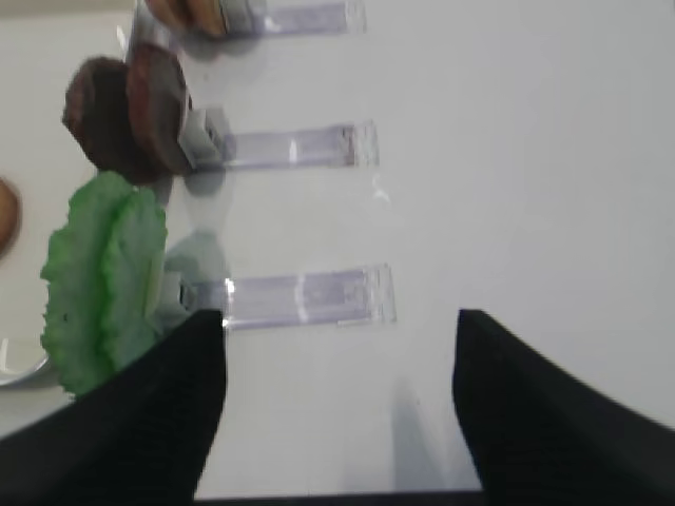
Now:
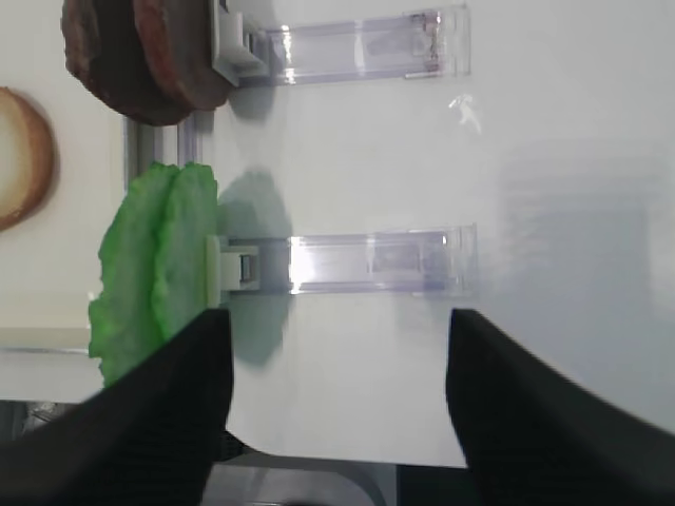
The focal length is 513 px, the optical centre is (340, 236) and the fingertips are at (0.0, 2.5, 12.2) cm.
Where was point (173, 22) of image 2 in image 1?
[155, 93]
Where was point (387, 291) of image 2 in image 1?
[314, 324]
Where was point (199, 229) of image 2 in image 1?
[149, 243]
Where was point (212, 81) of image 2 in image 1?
[176, 149]
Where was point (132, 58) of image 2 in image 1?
[114, 124]
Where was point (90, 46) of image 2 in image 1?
[85, 105]
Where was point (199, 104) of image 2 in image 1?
[164, 157]
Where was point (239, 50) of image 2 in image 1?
[201, 133]
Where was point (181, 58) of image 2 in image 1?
[156, 118]
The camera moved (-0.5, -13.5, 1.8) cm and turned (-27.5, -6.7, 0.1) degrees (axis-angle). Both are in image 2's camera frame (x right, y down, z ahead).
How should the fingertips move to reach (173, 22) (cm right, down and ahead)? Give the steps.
Same point in image 1: (155, 93)
Lens distortion: small
With the camera's turn undone = (155, 93) rotated by (27.5, 6.7, -0.1) degrees = (175, -228)
Disparity in y = -228 - 22 = -250 px
Pixels from centre = -228 - 236 = -464 px
Depth = (focal length × move down - pixels from centre × move ahead) / disparity = (513 × (-13.5) - (-464) × 1.8) / (-250) = (-6925.5 - (-835.2)) / (-250) = -6090.3 / (-250) = 24.4 cm
Right of the camera = (x - centre x) × depth / focal length = (173 - 340) × 24.4 / 513 = -7.9 cm
Down from the camera = (y - centre y) × depth / focal length = (22 - 236) × 24.4 / 513 = -10.2 cm
From the fingertips = (right, down, depth) - fingertips = (-7.9, -10.2, 24.4) - (0.0, 2.5, 12.2) = (-7.9, -12.7, 12.2) cm
Between the fingers? no
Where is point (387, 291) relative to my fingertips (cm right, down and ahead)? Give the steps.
Same point in image 1: (314, 324)
Lens distortion: small
With the camera's turn undone = (314, 324) rotated by (27.5, 6.7, -0.1) degrees = (375, 71)
Disparity in y = 71 - 291 = -220 px
Pixels from centre = 71 - 236 = -165 px
Depth = (focal length × move down - pixels from centre × move ahead) / disparity = (513 × (-13.5) - (-165) × 1.8) / (-220) = (-6925.5 - (-297)) / (-220) = -6628.5 / (-220) = 30.1 cm
Right of the camera = (x - centre x) × depth / focal length = (387 - 340) × 30.1 / 513 = 2.8 cm
Down from the camera = (y - centre y) × depth / focal length = (291 - 236) × 30.1 / 513 = 3.2 cm
From the fingertips = (right, down, depth) - fingertips = (2.8, 3.2, 30.1) - (0.0, 2.5, 12.2) = (2.8, 0.7, 17.9) cm
Between the fingers? no
